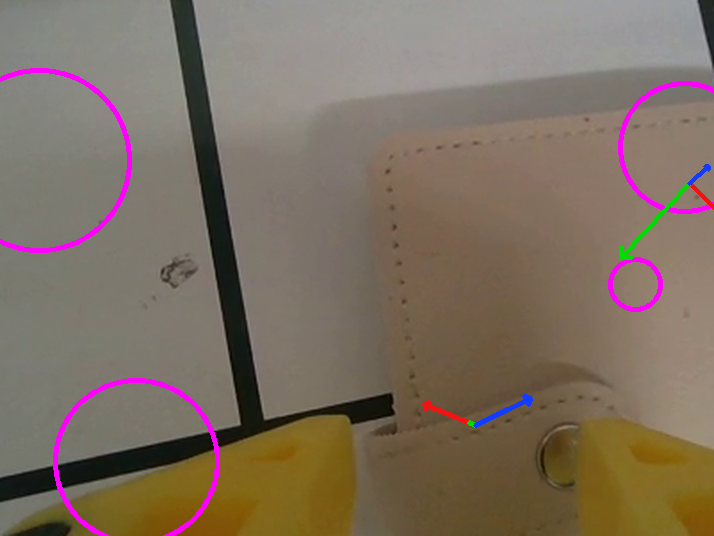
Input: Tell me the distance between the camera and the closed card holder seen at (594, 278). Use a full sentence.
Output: The camera's distance to the closed card holder seen at (594, 278) comes out to 4.5 inches.
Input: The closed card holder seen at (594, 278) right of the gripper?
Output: yes
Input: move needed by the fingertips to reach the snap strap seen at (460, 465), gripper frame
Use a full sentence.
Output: I can touch the snap strap seen at (460, 465) with my fingertips by moving 0.0 inches to the left, 0.4 inches down and 0.3 inches forward.
